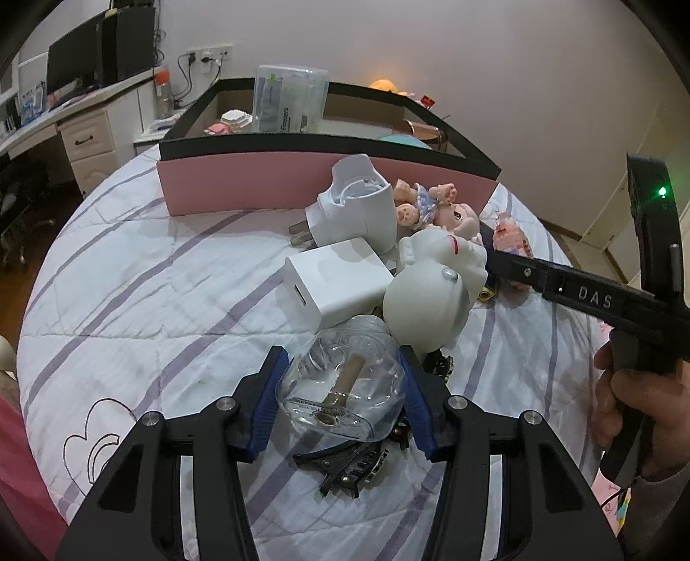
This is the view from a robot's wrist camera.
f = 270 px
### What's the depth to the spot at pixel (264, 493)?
Estimated at 0.08m.

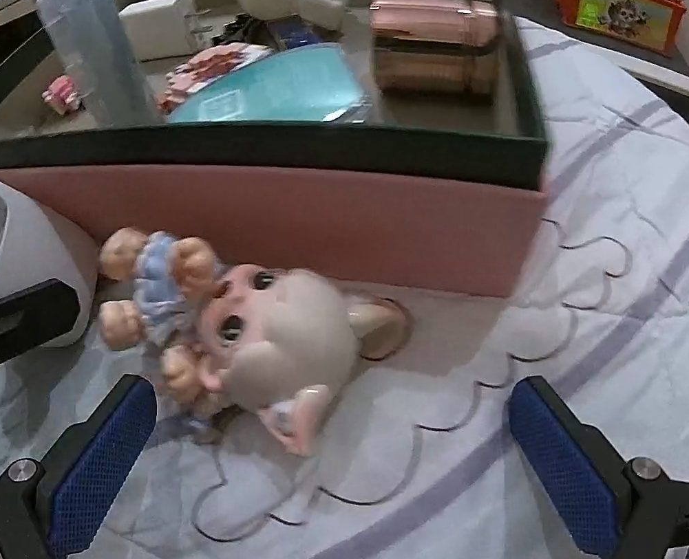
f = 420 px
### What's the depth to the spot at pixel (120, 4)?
Estimated at 0.25m.

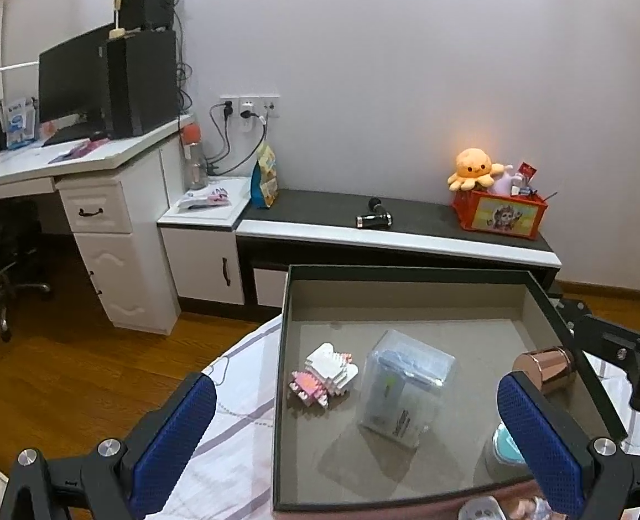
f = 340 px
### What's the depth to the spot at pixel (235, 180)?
Estimated at 1.36m.

